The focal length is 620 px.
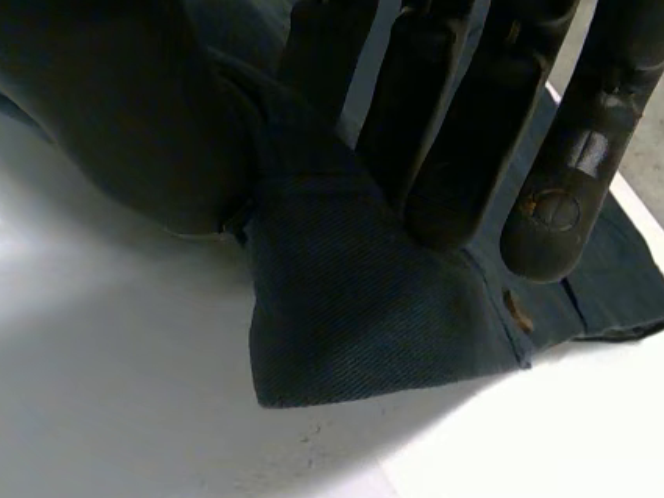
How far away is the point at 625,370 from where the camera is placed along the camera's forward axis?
1.222ft

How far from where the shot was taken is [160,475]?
0.17 m

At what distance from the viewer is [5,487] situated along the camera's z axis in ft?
0.47

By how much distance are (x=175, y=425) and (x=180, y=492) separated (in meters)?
0.02

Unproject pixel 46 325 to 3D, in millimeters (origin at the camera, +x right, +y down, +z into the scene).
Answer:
(-78, 21, 170)

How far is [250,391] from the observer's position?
0.650 ft

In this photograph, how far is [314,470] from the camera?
0.20 meters

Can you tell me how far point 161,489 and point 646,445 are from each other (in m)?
0.29

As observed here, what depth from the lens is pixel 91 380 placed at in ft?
0.55

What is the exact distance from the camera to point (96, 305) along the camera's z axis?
18.2 centimetres

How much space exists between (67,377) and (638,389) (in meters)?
0.33

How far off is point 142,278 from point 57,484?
2.64 inches

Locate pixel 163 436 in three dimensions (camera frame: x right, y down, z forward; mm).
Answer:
(-47, 52, 172)

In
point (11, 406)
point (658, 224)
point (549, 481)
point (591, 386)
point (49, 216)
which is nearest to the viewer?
point (11, 406)

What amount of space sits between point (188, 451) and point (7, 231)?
0.268ft

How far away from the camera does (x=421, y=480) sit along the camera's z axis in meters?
0.22

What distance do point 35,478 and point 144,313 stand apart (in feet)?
0.18

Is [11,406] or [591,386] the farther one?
[591,386]

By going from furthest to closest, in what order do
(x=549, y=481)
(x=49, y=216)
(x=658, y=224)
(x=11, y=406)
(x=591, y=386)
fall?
1. (x=658, y=224)
2. (x=591, y=386)
3. (x=549, y=481)
4. (x=49, y=216)
5. (x=11, y=406)

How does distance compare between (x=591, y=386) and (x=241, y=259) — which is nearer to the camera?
(x=241, y=259)

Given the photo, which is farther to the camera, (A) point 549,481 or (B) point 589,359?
(B) point 589,359

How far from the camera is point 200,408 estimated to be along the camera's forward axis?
183mm

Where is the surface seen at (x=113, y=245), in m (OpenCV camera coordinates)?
(-0.069, -0.001, 0.196)
